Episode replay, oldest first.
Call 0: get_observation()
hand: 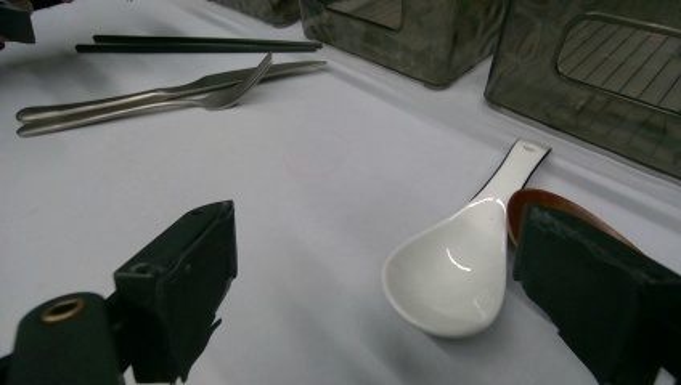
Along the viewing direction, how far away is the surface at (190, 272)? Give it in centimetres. Around 6.8 cm.
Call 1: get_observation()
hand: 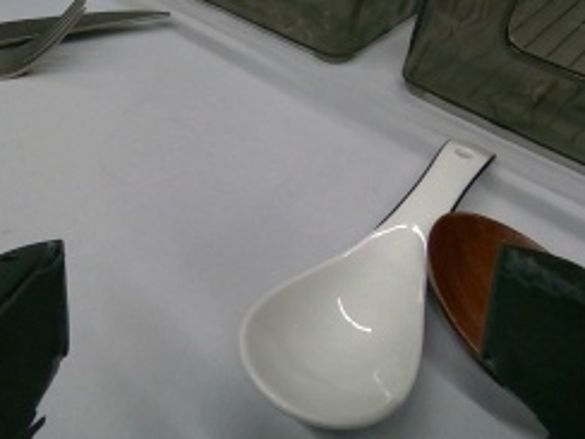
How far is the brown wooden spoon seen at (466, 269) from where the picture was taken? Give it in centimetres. Around 15.1 cm.
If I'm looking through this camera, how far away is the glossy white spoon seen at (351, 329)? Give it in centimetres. Around 14.2 cm.
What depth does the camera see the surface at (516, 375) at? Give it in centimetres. Around 8.9 cm.
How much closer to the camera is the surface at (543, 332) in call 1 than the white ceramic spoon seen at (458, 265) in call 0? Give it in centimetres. 5.5 cm.
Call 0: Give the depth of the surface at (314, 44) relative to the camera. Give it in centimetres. Around 29.0 cm.
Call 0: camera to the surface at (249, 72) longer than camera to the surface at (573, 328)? Yes.
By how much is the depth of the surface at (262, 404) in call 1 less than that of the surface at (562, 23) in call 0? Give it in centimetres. 2.9 cm.
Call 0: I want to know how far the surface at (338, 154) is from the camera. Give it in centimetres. Around 20.0 cm.
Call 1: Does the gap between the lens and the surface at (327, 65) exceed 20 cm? Yes.
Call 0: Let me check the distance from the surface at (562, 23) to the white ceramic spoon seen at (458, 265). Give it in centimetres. Around 12.4 cm.
